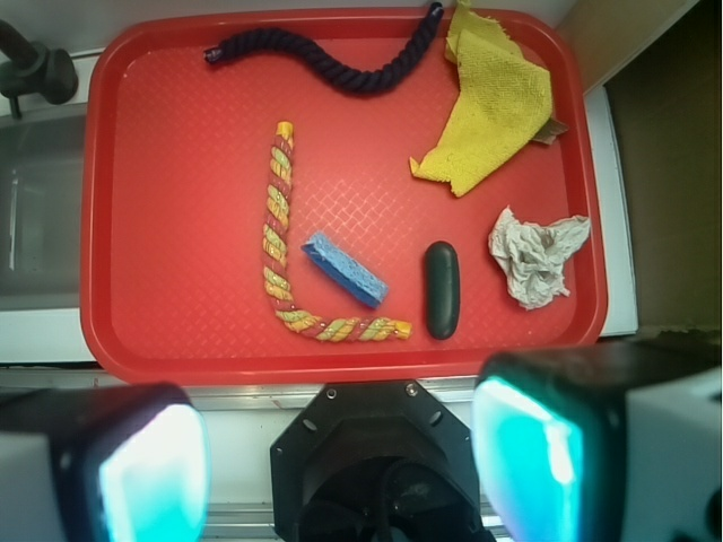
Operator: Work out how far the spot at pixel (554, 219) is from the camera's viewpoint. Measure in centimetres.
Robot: Roughly 29.9 centimetres.
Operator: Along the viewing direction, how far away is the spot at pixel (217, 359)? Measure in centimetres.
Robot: About 28.4 centimetres from the camera.
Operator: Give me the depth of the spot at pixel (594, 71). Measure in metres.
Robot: 0.271 metres from the camera.
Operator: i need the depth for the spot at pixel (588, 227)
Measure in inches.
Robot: 11.2 inches from the camera.
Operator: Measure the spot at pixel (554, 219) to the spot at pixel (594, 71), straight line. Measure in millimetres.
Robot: That's roughly 119 millimetres.
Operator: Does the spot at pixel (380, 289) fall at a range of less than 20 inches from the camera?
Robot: Yes
